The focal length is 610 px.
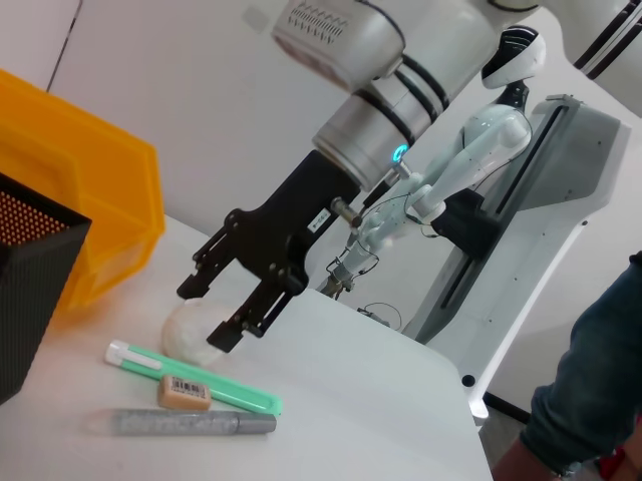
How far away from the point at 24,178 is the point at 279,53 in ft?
1.384

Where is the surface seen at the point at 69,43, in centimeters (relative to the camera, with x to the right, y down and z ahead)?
(-29.5, -24.1, 74.4)

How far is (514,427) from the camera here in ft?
9.623

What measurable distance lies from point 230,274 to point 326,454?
0.287m

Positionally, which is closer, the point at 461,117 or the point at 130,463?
the point at 130,463

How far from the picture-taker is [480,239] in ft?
6.675

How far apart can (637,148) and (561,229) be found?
103.4 cm

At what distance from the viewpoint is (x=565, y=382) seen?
1.343 meters

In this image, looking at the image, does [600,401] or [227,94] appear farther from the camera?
[600,401]

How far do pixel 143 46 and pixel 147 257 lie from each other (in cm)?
34.7

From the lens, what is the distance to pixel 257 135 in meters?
0.759

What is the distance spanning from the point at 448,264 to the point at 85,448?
1.953m

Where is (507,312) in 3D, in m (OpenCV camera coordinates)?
(0.632, 0.227, 2.016)

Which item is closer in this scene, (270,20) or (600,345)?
(270,20)

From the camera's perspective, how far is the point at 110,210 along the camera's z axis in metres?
0.499

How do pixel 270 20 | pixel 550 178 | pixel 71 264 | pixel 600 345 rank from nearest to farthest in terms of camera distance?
pixel 71 264 → pixel 270 20 → pixel 600 345 → pixel 550 178

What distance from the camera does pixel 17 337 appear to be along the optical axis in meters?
0.305

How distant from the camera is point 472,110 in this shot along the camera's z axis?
2361mm

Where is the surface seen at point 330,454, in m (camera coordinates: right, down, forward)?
(0.011, 0.150, 0.435)

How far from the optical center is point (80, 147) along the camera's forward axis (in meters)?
0.489

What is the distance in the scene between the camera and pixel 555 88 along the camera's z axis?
2.410 metres

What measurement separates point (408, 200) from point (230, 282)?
4.347 feet

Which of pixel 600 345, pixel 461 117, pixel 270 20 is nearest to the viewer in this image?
pixel 270 20
